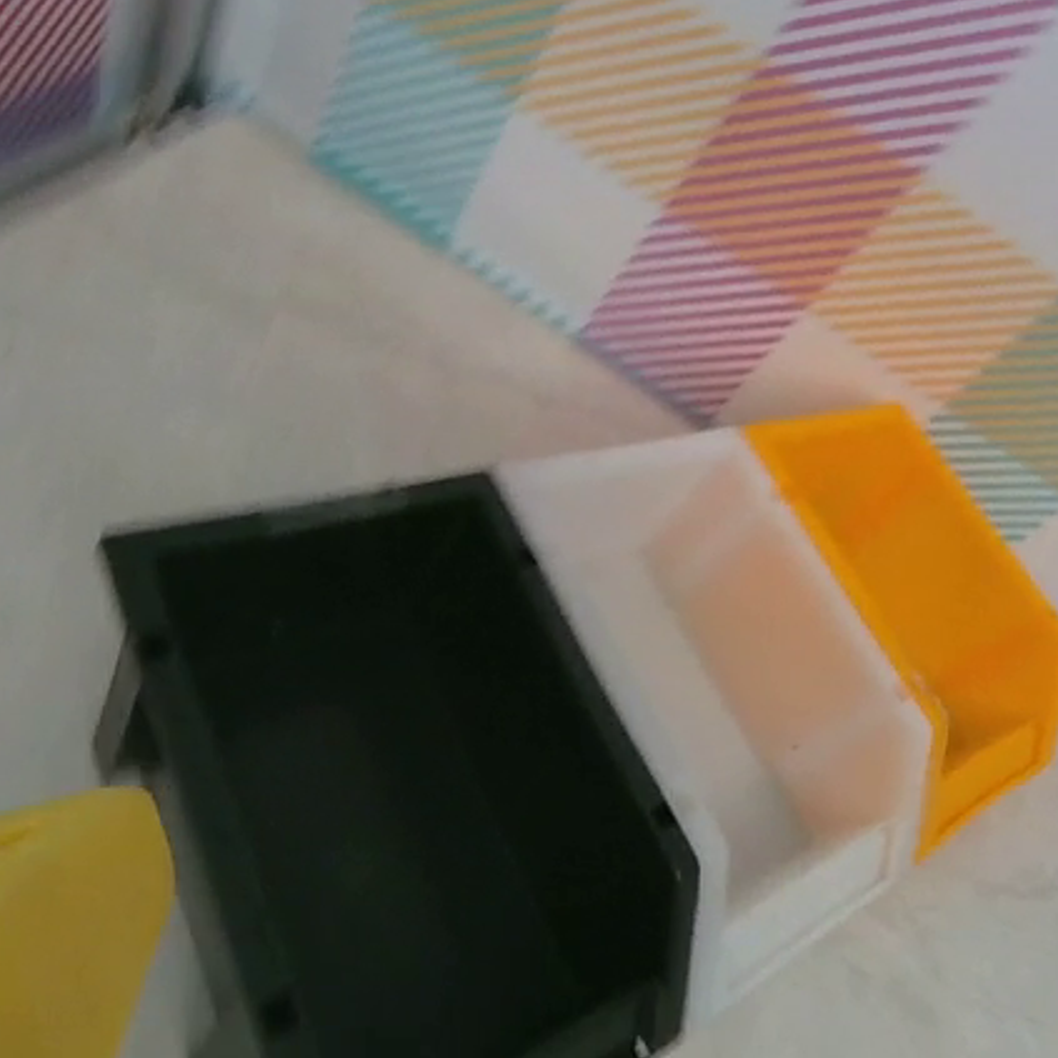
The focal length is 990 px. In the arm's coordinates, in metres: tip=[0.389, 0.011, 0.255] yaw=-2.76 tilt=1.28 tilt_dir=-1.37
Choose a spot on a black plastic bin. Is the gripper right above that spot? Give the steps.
Black plastic bin: at (386, 766)
Spot straight below the gripper: below the image
Offset right in the image ≈ 0.033 m
Offset up in the image ≈ 0.120 m
Image right, in the arm's axes = (cos(yaw), sin(yaw)) = (cos(-2.76), sin(-2.76)) = (-0.928, -0.372)
Image up, in the arm's axes = (-sin(yaw), cos(yaw)) = (0.372, -0.928)
Move = offset right × image right + offset up × image up = 0.033 × (-0.928, -0.372) + 0.120 × (0.372, -0.928) = (0.014, -0.124) m
Target = tip + move = (0.389, 0.011) + (0.014, -0.124) = (0.403, -0.113) m
Distance to move = √(0.014² + (-0.124)²) = 0.125 m
Lined up (within 0.02 m)? 0.125 ≥ 0.02, so no
